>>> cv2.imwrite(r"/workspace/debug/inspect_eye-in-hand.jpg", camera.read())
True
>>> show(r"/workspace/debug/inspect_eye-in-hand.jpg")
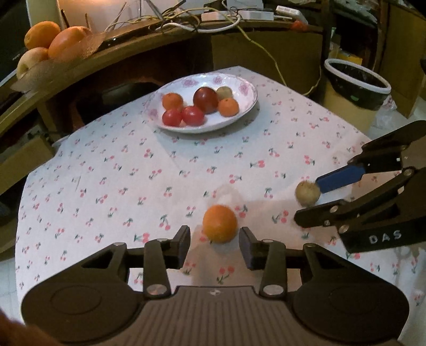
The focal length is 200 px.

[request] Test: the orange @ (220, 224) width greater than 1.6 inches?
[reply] no
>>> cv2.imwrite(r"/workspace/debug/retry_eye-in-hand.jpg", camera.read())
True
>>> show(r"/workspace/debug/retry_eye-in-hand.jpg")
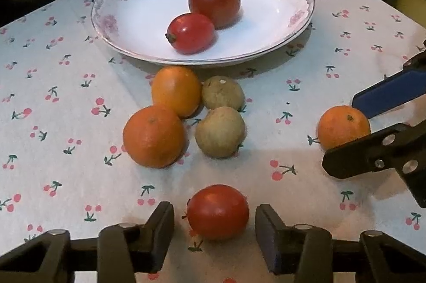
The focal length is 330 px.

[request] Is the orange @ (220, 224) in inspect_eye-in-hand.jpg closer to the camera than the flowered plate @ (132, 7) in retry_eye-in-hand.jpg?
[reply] yes
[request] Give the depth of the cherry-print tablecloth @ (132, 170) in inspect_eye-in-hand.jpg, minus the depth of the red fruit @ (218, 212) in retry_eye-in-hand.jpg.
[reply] 4.3 inches
